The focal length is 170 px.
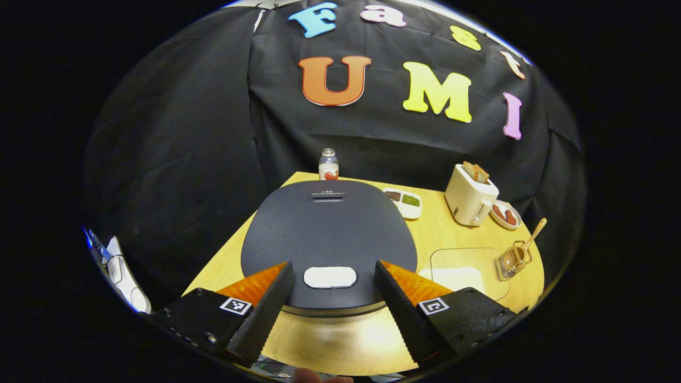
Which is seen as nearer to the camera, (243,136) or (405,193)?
(405,193)

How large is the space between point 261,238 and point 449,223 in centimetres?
52.6

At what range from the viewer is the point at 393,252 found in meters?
0.172

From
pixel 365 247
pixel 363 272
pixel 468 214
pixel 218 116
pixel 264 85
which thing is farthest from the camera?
pixel 264 85

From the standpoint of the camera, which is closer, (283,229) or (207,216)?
(283,229)

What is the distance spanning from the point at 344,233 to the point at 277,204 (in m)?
0.111

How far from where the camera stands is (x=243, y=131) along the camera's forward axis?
657 millimetres

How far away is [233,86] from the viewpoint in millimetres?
500

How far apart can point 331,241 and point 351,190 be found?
11.2 cm

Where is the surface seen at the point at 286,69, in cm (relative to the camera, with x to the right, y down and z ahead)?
(-24.2, -61.8, 54.3)

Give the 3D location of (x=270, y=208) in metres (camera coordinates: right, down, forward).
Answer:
(-0.100, 0.027, 0.228)

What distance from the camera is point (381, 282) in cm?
12.4

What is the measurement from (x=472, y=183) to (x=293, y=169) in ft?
2.538

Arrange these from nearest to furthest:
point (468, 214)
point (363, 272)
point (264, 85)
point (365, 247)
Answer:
point (363, 272), point (365, 247), point (468, 214), point (264, 85)

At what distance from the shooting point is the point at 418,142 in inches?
25.93

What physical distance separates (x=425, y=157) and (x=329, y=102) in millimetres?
498

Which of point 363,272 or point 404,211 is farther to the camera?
point 404,211

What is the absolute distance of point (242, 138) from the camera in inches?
26.27

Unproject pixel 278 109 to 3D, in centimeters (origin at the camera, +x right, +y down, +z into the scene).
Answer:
(-28.1, -41.9, 64.9)

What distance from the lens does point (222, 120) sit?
1.757 feet

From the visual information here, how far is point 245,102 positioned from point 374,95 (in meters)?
0.582

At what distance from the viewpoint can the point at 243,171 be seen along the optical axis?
2.385 ft

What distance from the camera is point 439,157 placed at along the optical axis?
2.210 ft
